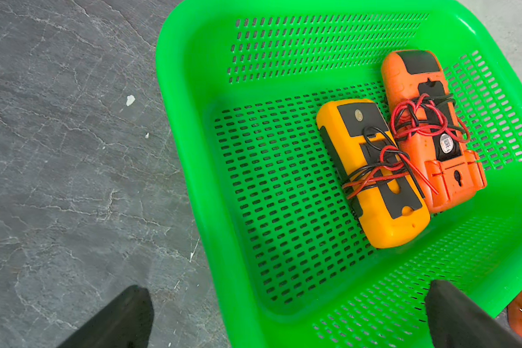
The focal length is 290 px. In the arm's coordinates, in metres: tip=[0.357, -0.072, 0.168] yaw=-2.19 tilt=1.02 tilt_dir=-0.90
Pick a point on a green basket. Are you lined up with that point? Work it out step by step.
Green basket: at (187, 113)
Going straight down, the gripper lands at: (240, 302)
Offset right in the image: about -0.039 m
Offset up in the image: about 0.090 m
Image right, in the arm's axes = (cos(yaw), sin(yaw)) = (cos(-2.19), sin(-2.19)) = (-0.580, -0.814)
Image up, in the arm's axes = (-sin(yaw), cos(yaw)) = (0.814, -0.580)
Move = offset right * image right + offset up * image up = -0.039 * (-0.580, -0.814) + 0.090 * (0.814, -0.580) = (0.096, -0.020) m
Goal = tip + move = (0.357, -0.072) + (0.096, -0.020) = (0.453, -0.092) m
Distance to move = sqrt(0.096^2 + (-0.020)^2) = 0.098 m
Lined up (within 0.02 m)? 0.098 >= 0.02, so no
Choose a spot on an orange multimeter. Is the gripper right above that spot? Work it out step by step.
Orange multimeter: at (428, 130)
Going straight down, the gripper lands at: (240, 302)
Offset right in the image: about 0.201 m
Offset up in the image: about 0.150 m
Image right, in the arm's axes = (cos(yaw), sin(yaw)) = (cos(-2.19), sin(-2.19)) = (-0.580, -0.814)
Image up, in the arm's axes = (-sin(yaw), cos(yaw)) = (0.814, -0.580)
Move = offset right * image right + offset up * image up = 0.201 * (-0.580, -0.814) + 0.150 * (0.814, -0.580) = (0.006, -0.251) m
Goal = tip + move = (0.357, -0.072) + (0.006, -0.251) = (0.363, -0.323) m
Distance to move = sqrt(0.006^2 + (-0.251)^2) = 0.251 m
Lined up (within 0.02 m)? 0.251 >= 0.02, so no
